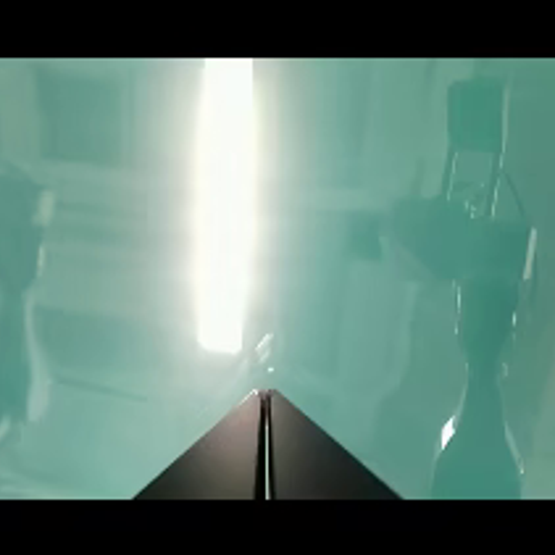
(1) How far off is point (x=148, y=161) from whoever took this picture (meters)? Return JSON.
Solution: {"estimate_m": 0.290}
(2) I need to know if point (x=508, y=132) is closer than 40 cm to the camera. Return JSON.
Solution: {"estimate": true}
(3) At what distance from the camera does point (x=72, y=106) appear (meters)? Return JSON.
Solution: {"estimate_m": 0.293}
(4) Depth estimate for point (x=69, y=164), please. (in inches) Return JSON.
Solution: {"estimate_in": 11.8}
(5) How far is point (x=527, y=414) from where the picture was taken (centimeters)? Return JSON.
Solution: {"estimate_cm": 27.8}
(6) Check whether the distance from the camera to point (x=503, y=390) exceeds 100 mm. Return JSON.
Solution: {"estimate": true}
